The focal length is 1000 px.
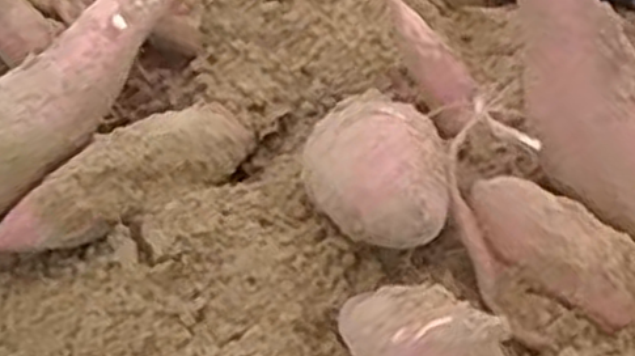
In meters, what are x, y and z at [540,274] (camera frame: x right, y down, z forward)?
(0.120, 0.052, 0.547)

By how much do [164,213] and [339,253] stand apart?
109 mm

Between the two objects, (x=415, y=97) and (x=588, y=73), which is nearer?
(x=588, y=73)

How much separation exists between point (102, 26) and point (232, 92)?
10.9 cm

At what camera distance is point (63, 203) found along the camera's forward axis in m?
0.59

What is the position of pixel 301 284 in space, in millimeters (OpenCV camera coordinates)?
(-9, 62, 578)

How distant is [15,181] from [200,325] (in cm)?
14.9

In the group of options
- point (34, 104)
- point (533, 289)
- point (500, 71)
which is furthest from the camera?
point (500, 71)

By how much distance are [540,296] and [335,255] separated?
4.80 inches

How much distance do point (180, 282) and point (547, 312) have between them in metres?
0.21

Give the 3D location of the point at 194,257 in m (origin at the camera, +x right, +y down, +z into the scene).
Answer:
(-0.073, 0.047, 0.591)

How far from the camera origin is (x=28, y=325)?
1.986ft

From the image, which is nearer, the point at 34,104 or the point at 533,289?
the point at 533,289

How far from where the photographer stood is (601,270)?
551 millimetres

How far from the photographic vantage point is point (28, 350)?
598 millimetres

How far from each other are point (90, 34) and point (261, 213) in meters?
0.16

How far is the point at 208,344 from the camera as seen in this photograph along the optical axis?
563mm

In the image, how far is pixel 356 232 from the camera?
533mm

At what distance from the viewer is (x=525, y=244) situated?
0.54 metres

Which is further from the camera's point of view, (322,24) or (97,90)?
(322,24)

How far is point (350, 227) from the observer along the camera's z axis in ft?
1.76

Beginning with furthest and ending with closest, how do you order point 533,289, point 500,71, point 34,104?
point 500,71 > point 34,104 > point 533,289

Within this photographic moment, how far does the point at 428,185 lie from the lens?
1.644ft
